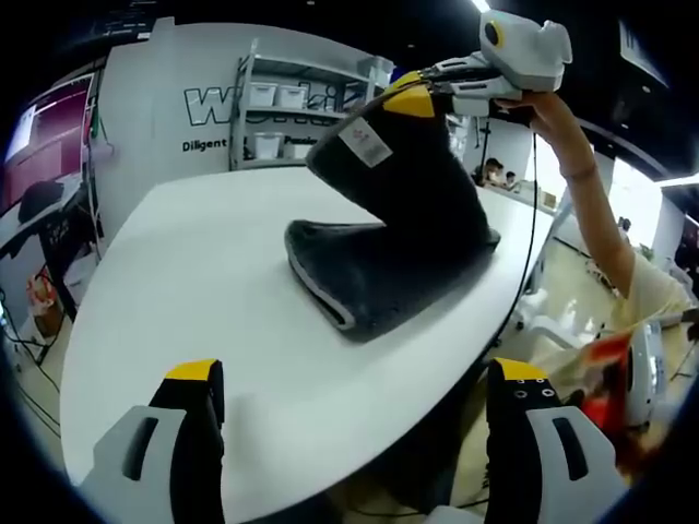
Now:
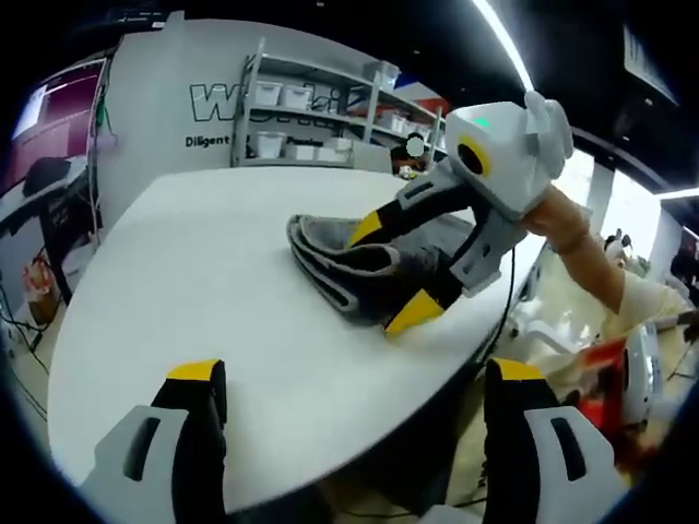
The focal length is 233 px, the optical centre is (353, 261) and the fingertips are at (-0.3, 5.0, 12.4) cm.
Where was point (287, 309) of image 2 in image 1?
[287, 321]
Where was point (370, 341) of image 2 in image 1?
[372, 348]
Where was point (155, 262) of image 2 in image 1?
[154, 278]
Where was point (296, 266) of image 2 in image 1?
[294, 277]
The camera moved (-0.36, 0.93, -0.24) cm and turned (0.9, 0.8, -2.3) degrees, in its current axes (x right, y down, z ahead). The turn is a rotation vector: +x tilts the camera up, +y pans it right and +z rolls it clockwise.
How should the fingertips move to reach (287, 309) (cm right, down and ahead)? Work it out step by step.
In image 1: (287, 321)
Lens distortion: too large to triangulate
Depth by eye ≈ 18.3 cm
Right of the camera ≈ -5.4 cm
Down from the camera ≈ 3.9 cm
From the fingertips = (right, down, depth) - fingertips = (-5.4, 3.9, 18.3) - (-0.3, 5.0, 12.4) = (-5.1, -1.1, 5.9) cm
Would the fingertips close on that exact spot? no
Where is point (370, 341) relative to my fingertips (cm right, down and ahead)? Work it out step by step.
In image 1: (372, 348)
Lens distortion: too large to triangulate
Depth by eye ≈ 16.7 cm
Right of the camera ≈ 1.3 cm
Down from the camera ≈ 6.0 cm
From the fingertips = (right, down, depth) - fingertips = (1.3, 6.0, 16.7) - (-0.3, 5.0, 12.4) = (1.6, 1.0, 4.3) cm
Would the fingertips close on that exact spot? no
